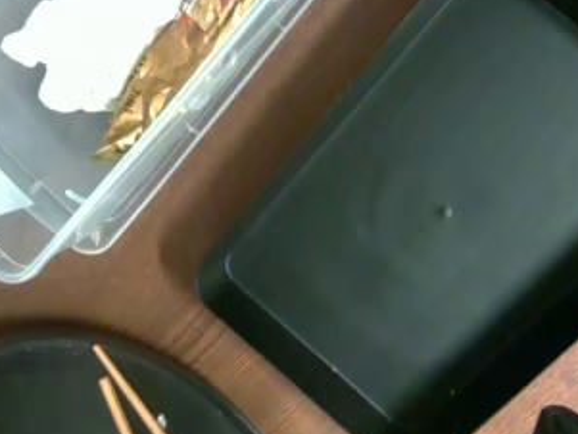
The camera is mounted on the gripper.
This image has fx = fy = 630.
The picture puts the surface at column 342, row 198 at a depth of 40.3 cm.
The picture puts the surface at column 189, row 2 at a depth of 36.5 cm.
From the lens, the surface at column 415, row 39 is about 37.8 cm away.
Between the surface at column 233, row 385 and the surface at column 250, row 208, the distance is 12.9 cm.
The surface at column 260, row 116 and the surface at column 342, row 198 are 7.5 cm apart.
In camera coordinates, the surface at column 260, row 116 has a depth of 40.3 cm.
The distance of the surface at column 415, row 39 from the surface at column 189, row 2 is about 13.7 cm.
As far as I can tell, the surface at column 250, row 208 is 40.4 cm from the camera.
